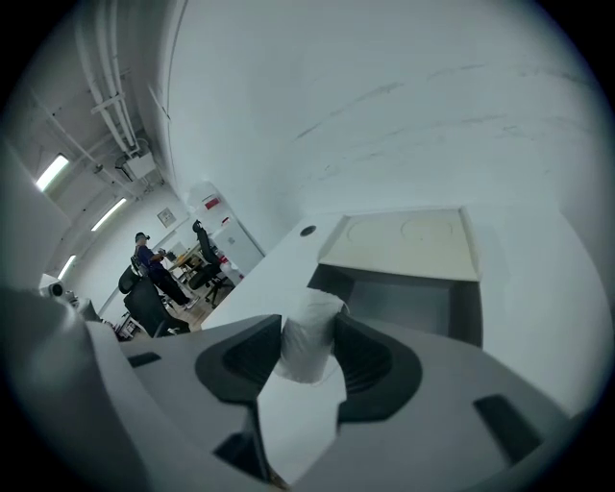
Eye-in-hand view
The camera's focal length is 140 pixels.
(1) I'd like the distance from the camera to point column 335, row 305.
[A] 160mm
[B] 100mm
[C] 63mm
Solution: [B]
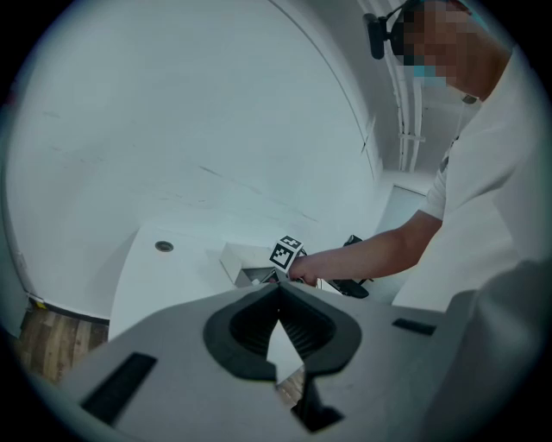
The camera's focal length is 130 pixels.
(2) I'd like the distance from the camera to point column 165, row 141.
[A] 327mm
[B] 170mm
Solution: [A]
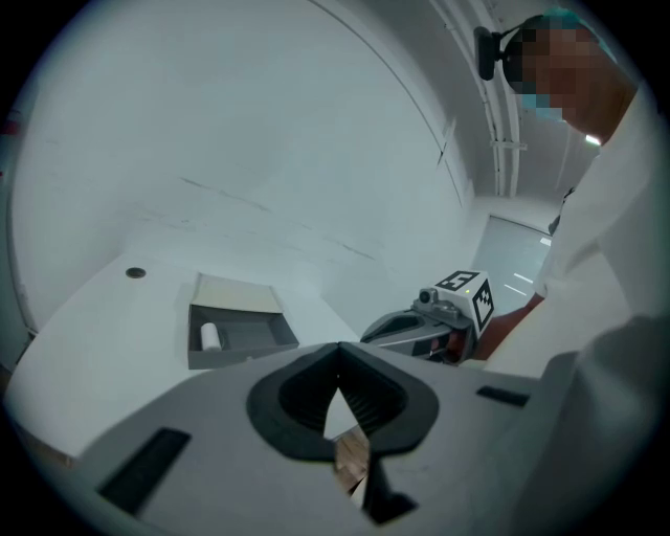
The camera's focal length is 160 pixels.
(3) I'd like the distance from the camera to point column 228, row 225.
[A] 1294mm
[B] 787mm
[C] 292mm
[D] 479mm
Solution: [D]
